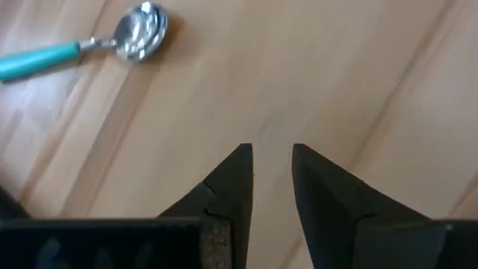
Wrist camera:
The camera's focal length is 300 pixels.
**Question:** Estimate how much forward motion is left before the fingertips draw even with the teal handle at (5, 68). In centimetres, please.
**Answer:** 15.0 cm.

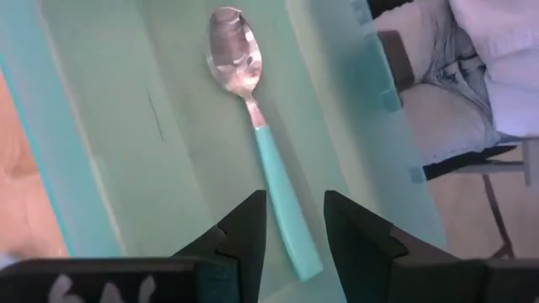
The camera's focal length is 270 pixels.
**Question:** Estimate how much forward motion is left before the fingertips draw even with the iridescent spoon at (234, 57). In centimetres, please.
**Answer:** 9.1 cm.

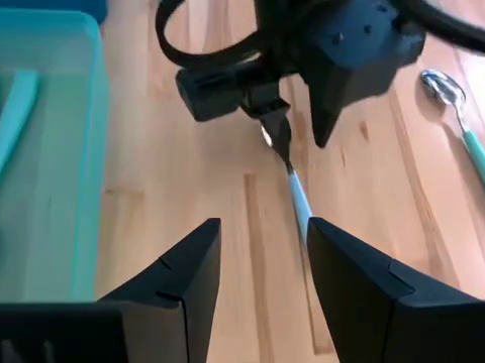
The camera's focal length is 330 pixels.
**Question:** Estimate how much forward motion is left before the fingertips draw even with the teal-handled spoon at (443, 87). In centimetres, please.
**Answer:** 27.3 cm.

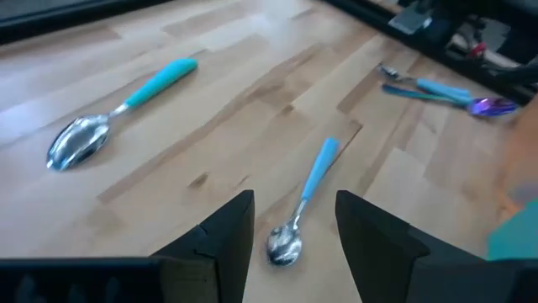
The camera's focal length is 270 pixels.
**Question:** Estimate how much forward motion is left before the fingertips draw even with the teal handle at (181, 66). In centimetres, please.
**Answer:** 23.9 cm.

